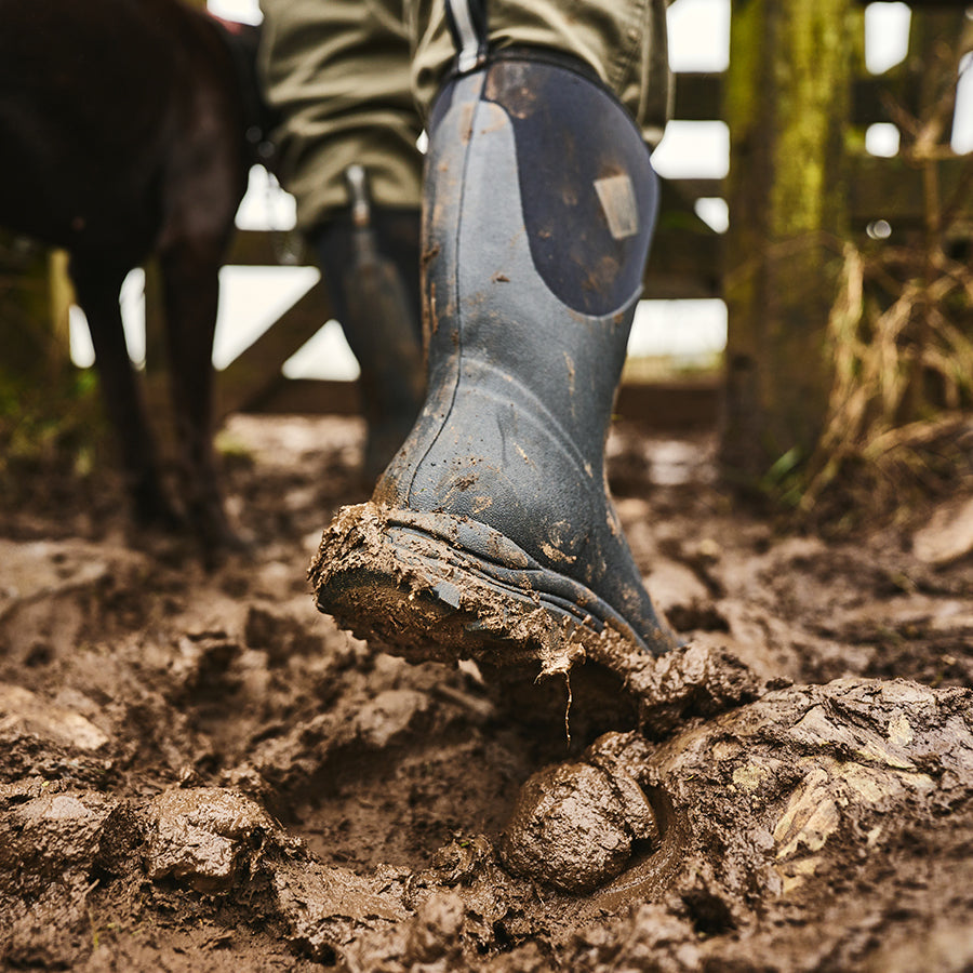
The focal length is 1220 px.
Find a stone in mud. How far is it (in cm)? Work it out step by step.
Location: (576, 826)
Endpoints: (503, 854), (645, 800)
Size in pixels = √((645 - 503)² + (854 - 800)²) = 152 px
True size ≈ 8.6 cm
Depth = focal length × true size / size in pixels = 1220 × 8.6 / 152 = 69.0 cm
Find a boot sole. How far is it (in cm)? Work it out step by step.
Location: (461, 597)
Endpoints: (318, 551), (652, 655)
Size in pixels = √((652 - 318)² + (655 - 551)²) = 350 px
True size ≈ 19.8 cm
Depth = focal length × true size / size in pixels = 1220 × 19.8 / 350 = 69.0 cm
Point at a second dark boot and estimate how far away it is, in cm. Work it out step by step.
Location: (377, 315)
Endpoints: (358, 165), (371, 487)
Size in pixels = √((371 - 358)² + (487 - 165)²) = 322 px
True size ≈ 28.4 cm
Depth = focal length × true size / size in pixels = 1220 × 28.4 / 322 = 107.6 cm
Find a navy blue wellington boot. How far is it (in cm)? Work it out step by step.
Location: (512, 389)
Endpoints: (482, 662), (551, 61)
Size in pixels = √((551 - 482)² + (662 - 61)²) = 605 px
True size ≈ 37.1 cm
Depth = focal length × true size / size in pixels = 1220 × 37.1 / 605 = 74.8 cm
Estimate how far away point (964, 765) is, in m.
0.645
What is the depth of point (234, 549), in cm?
119.4
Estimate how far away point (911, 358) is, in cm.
129.1
